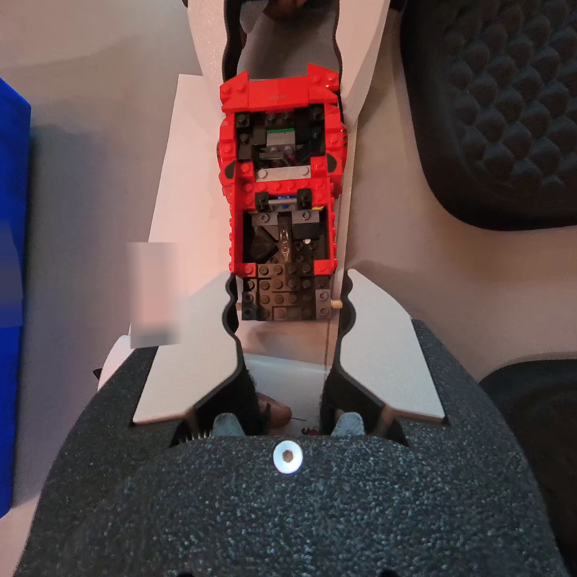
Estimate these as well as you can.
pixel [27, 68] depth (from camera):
189mm
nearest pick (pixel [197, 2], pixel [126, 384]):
Pixel [126, 384]
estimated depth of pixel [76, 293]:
159mm
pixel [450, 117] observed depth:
137mm
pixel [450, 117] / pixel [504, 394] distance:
152mm
